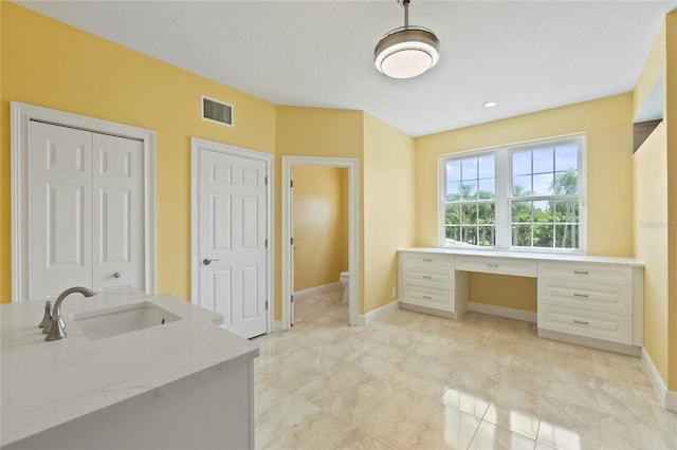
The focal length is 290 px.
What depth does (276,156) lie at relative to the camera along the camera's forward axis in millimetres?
3418

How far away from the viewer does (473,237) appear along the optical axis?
421 cm

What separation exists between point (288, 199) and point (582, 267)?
3116 mm

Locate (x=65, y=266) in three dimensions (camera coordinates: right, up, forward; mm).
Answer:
(-1891, -289, 2035)

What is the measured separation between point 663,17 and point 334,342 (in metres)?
3.60

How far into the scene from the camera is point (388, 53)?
1938mm

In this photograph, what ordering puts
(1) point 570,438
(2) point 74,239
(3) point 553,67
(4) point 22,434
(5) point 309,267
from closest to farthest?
1. (4) point 22,434
2. (1) point 570,438
3. (2) point 74,239
4. (3) point 553,67
5. (5) point 309,267

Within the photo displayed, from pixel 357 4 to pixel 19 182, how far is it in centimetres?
241

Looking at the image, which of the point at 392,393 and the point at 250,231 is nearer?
the point at 392,393

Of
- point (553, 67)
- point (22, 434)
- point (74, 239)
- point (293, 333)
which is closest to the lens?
point (22, 434)

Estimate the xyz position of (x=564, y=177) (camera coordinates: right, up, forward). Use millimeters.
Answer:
(2721, 567, 3545)

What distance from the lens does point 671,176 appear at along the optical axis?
1.95 meters

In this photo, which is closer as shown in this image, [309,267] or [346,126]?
[346,126]

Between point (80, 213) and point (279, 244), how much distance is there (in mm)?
1775

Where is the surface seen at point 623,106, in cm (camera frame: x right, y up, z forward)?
(300, 125, 310)

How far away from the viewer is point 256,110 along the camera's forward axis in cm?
323

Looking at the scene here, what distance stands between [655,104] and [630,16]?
1041 mm

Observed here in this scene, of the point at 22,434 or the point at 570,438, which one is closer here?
the point at 22,434

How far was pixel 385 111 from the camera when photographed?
3.62 meters

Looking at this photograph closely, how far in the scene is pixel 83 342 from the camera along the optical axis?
0.93m

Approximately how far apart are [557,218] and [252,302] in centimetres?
375

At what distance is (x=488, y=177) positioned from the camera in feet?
13.5

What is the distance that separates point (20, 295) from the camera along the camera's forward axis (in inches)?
73.4
